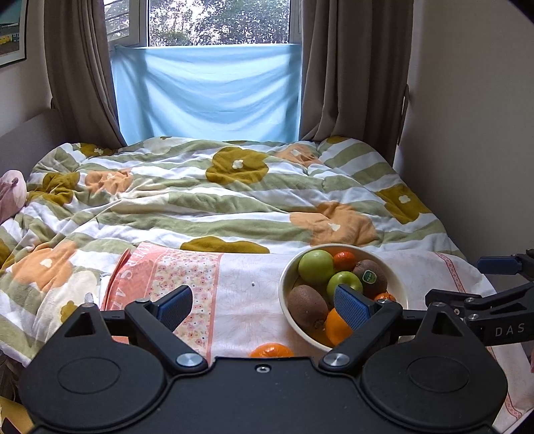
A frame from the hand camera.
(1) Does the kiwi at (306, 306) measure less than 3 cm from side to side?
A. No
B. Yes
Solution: A
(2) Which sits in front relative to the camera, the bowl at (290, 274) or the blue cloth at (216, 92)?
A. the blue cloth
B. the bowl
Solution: B
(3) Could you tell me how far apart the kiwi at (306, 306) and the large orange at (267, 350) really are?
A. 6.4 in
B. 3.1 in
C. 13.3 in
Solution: B
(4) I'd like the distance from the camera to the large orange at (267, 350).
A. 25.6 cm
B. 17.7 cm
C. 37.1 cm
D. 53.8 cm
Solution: A
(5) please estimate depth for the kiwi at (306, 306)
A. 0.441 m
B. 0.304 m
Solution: B
